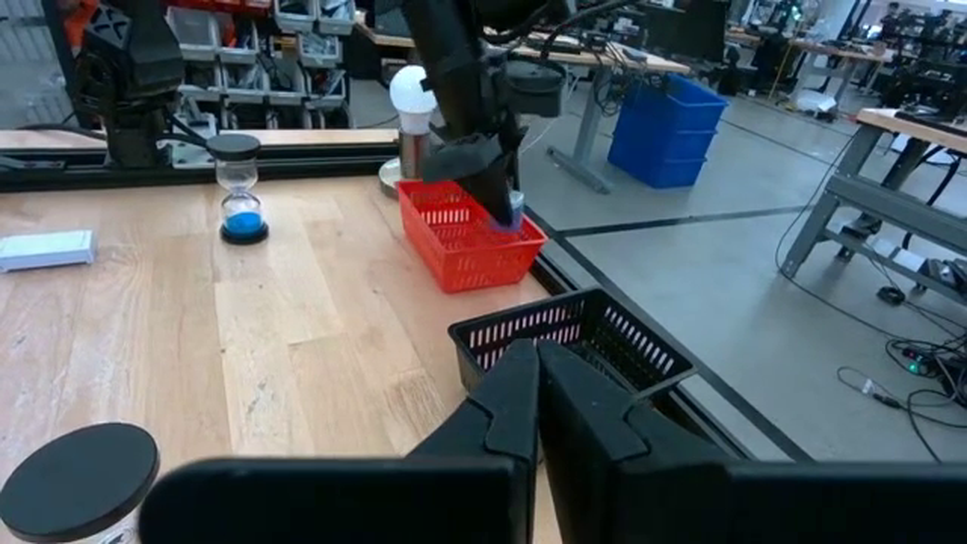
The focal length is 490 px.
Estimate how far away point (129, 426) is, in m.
0.197
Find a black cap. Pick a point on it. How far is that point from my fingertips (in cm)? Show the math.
Where the fingertips would meet: pixel (532, 360), depth ≈ 10.9 cm
Black cap: pixel (230, 145), depth ≈ 45.2 cm
Ahead = object depth − fingertip depth = 45.2 − 10.9 = 34.3 cm
Right of the fingertips ≈ -24.6 cm
Down from the fingertips ≈ -13.9 cm
Distance = √(ahead² + right² + down²) = √(34.3² + (-24.6)² + (-13.9)²) = 44.4 cm
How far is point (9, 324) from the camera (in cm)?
35.8
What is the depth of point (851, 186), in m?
2.173
